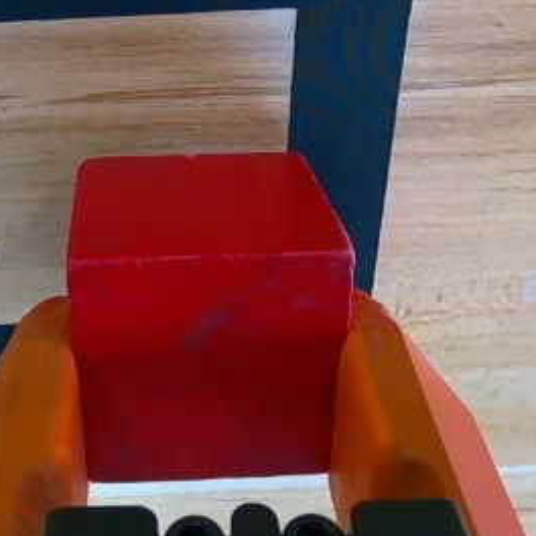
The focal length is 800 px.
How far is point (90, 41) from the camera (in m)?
0.141
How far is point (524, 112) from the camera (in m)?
0.150
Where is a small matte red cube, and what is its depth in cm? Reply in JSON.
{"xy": [208, 260], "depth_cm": 10.8}
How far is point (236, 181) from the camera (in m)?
0.128
